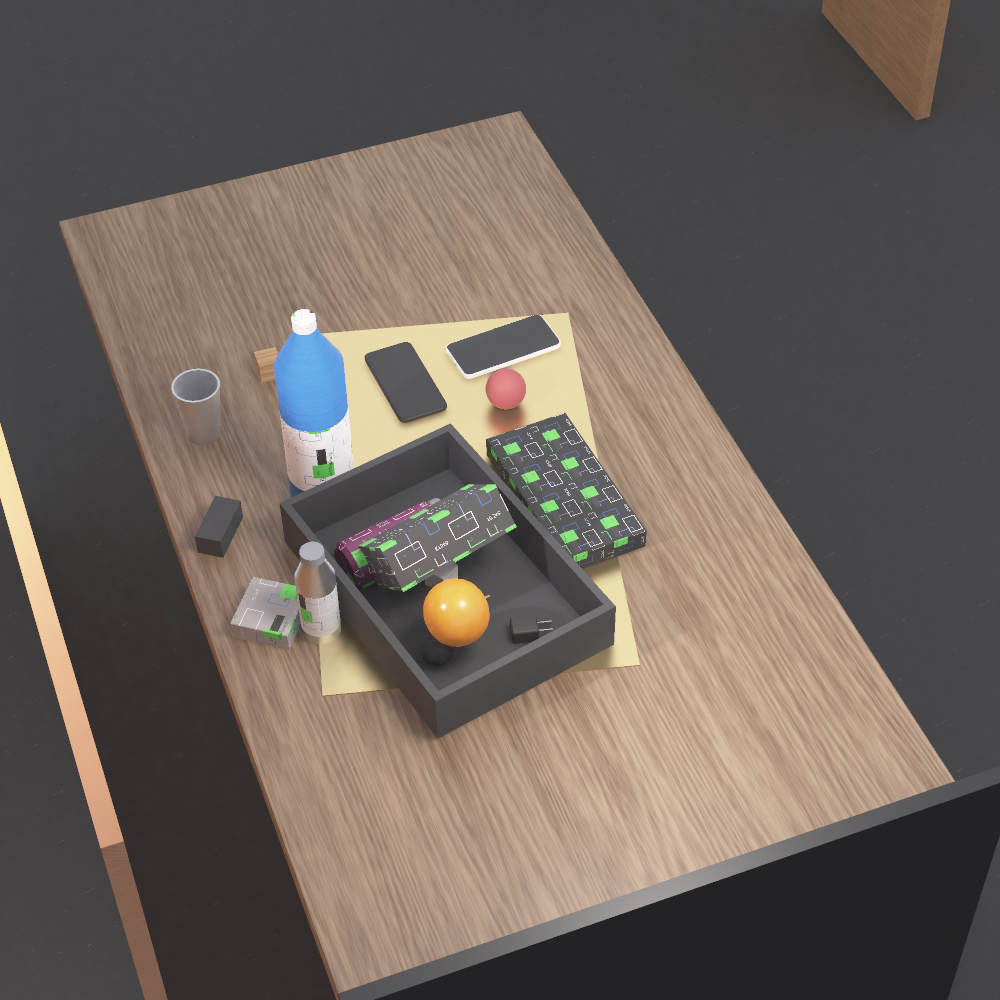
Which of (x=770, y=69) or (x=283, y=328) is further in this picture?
(x=770, y=69)

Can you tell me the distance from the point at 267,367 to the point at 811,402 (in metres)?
1.265

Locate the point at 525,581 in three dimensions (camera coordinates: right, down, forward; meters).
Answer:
(0.033, 0.105, 2.536)

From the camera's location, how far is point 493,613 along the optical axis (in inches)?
98.46

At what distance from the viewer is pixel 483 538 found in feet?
8.006

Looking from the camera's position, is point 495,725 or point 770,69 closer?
point 495,725

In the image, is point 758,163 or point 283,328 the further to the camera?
point 758,163

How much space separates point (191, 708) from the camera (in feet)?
10.507

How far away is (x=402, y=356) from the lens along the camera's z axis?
2.816 m

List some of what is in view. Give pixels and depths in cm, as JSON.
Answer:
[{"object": "ball", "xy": [505, 388], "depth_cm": 271.2}, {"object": "box", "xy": [437, 536], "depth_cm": 242.0}]

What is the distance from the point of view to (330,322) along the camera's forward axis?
2.882 meters

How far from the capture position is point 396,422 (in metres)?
2.738

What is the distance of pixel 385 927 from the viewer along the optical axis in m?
2.203

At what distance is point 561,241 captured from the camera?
9.842 feet

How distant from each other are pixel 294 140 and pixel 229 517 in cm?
182.1

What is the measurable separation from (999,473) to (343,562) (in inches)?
59.30

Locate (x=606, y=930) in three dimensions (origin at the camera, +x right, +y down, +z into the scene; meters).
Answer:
(0.113, 0.457, 2.092)

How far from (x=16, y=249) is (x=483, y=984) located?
7.763ft
